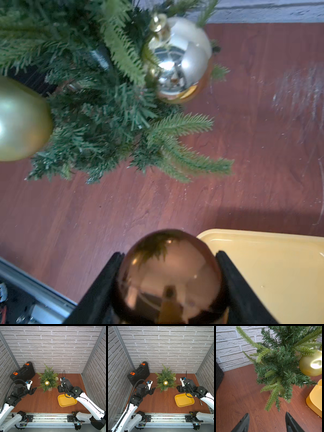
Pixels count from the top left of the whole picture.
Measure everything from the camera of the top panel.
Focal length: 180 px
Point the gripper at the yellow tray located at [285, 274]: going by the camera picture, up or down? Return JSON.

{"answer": "down"}

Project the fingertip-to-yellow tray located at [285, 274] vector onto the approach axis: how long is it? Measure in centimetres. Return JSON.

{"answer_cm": 13.1}

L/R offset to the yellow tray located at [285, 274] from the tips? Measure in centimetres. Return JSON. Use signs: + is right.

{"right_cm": 19.1}

